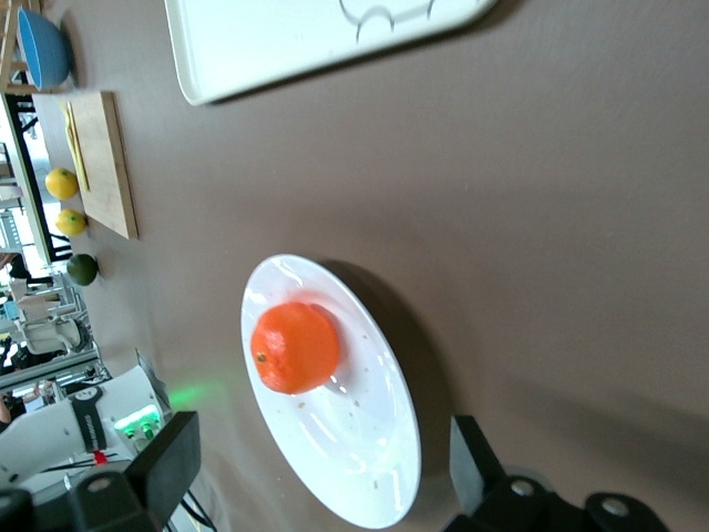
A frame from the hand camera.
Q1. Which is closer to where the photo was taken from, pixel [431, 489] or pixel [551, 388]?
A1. pixel [551, 388]

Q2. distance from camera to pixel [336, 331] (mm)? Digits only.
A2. 350

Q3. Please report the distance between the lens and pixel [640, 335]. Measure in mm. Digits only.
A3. 188

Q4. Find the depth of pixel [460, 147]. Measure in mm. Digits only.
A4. 233

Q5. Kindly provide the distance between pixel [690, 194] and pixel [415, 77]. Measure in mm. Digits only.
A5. 148

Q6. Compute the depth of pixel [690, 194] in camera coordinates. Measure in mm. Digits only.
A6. 164

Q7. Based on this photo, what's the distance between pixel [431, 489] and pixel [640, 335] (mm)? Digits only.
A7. 202

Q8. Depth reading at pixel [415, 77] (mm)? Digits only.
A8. 244

